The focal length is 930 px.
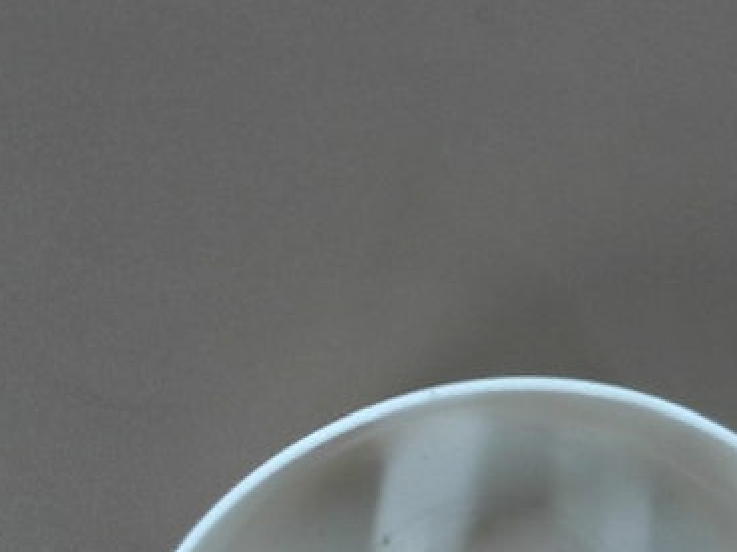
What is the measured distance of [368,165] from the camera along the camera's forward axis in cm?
17.6

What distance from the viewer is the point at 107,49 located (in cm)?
17.7

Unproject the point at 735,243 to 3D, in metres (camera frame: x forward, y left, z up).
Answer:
(0.174, -0.070, 0.006)

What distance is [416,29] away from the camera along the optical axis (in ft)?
0.573

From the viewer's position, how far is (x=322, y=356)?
0.582ft

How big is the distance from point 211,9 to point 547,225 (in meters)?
0.074

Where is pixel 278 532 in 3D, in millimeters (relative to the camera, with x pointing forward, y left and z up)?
(169, 16, -46)

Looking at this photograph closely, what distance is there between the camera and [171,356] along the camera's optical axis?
0.586 ft

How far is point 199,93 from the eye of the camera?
0.580ft

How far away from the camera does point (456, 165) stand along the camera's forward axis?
175mm

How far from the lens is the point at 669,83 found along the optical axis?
0.568 ft

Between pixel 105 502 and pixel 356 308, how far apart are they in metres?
0.060

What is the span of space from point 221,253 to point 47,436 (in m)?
0.047

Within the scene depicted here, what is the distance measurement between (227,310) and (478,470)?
0.055 metres

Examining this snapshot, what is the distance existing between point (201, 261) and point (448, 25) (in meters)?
0.064

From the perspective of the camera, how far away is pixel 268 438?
178mm

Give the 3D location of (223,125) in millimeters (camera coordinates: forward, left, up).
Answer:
(177, 26, 28)

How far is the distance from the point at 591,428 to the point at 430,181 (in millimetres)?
55
